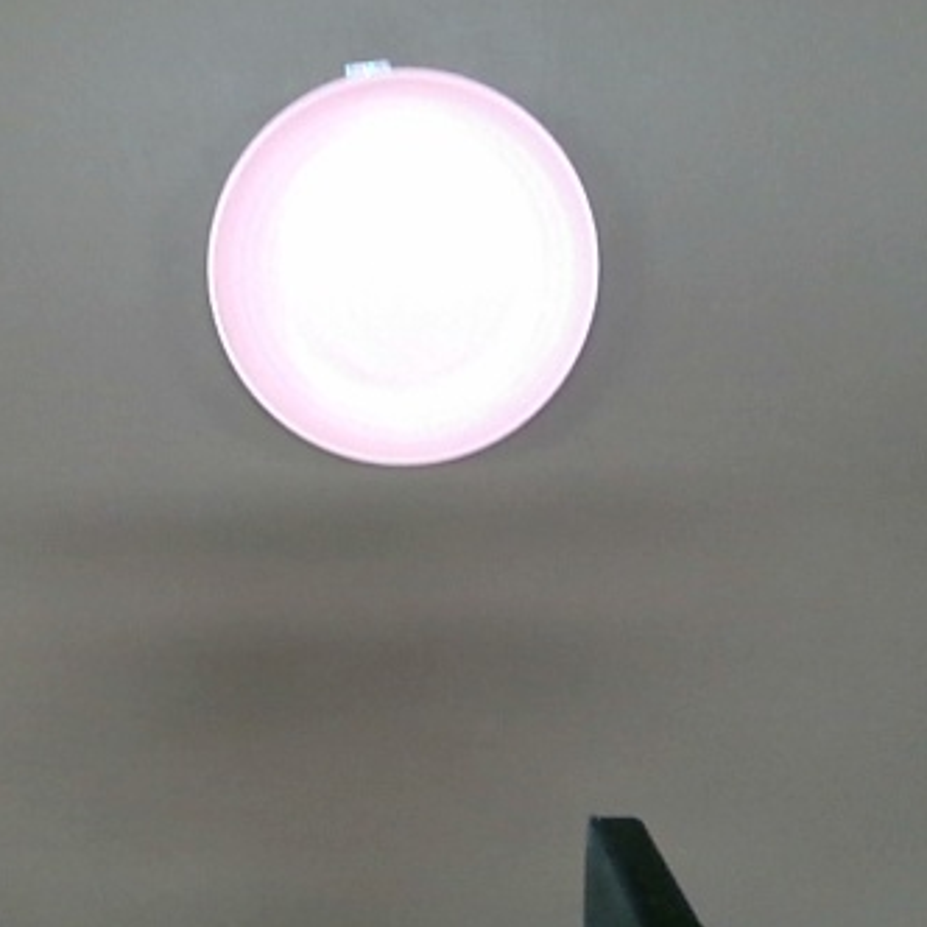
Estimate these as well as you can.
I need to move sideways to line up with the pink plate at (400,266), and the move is 4.2 cm to the right.
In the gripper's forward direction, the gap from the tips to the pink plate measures 41.5 cm.
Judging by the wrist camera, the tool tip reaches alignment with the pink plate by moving up.
